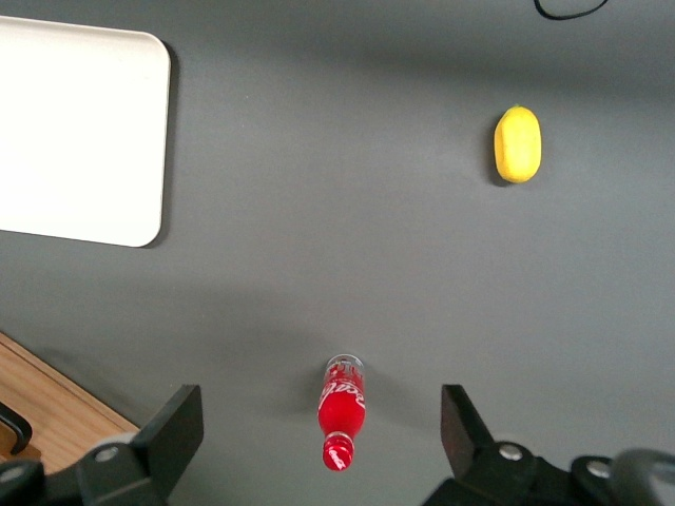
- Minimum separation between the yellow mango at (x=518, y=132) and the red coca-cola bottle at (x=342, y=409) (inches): 11 inches
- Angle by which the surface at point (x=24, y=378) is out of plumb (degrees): 1°
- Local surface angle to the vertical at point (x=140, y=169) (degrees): 89°
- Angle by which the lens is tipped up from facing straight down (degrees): 8°
